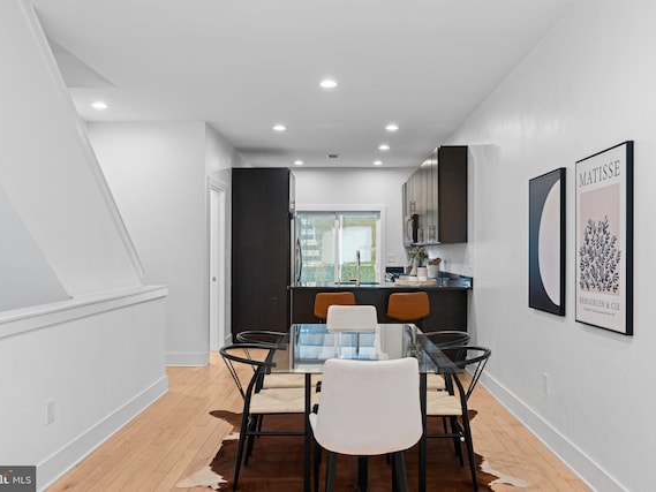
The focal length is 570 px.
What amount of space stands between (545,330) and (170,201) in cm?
404

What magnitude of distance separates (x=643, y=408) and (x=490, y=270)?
2.59 meters

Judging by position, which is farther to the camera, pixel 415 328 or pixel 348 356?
pixel 415 328

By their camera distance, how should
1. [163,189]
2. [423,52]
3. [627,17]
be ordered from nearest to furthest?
[627,17], [423,52], [163,189]

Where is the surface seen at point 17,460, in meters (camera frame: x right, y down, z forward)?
(-1.50, 1.04, 2.74)

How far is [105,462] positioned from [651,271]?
3092 millimetres

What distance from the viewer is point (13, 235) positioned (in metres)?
3.00

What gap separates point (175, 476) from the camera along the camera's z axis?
3.16 metres

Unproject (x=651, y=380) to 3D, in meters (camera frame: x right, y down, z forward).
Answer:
(1.39, 0.58, 2.45)

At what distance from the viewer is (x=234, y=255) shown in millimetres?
7217

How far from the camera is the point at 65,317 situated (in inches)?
125

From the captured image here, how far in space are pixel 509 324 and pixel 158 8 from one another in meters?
3.36

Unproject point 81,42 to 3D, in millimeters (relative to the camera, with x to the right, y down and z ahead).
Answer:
(-1652, -1367, 3791)

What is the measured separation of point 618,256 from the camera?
8.89 ft

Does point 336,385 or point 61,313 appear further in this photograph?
point 61,313

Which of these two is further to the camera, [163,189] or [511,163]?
[163,189]

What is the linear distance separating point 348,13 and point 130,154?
3549mm

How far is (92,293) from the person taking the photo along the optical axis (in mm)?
3871

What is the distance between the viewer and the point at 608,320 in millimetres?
2808

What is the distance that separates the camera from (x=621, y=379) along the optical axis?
8.89 ft

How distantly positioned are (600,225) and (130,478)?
9.34ft

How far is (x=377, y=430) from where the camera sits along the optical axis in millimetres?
2226

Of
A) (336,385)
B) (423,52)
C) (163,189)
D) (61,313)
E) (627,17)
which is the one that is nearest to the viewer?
(336,385)
